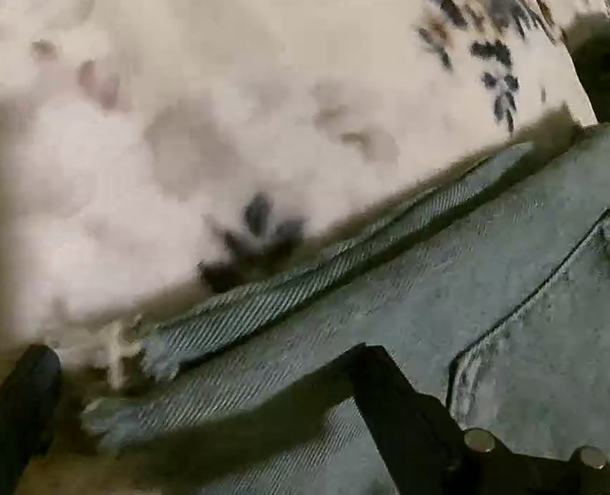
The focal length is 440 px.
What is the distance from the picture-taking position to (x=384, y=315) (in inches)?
5.08

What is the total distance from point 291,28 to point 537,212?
125mm

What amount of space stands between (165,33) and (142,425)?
11.6 cm

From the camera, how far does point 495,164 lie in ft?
0.57

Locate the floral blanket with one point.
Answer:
[94,45]

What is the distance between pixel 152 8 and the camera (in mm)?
119

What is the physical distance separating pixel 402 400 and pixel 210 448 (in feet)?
0.16

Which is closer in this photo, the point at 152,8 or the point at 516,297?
the point at 152,8

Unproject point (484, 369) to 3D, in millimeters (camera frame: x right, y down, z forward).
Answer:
(72, 47, 155)

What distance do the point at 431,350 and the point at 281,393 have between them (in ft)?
0.19

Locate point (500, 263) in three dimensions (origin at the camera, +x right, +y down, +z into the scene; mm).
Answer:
(77, 7, 157)

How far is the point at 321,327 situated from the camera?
11.9 cm

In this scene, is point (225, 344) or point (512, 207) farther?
point (512, 207)

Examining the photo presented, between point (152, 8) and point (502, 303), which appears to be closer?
point (152, 8)

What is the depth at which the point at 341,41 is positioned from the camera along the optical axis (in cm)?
14.9

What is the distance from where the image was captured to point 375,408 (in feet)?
0.36

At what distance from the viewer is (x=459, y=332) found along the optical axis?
0.15 m

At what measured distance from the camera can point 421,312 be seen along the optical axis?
5.39 inches
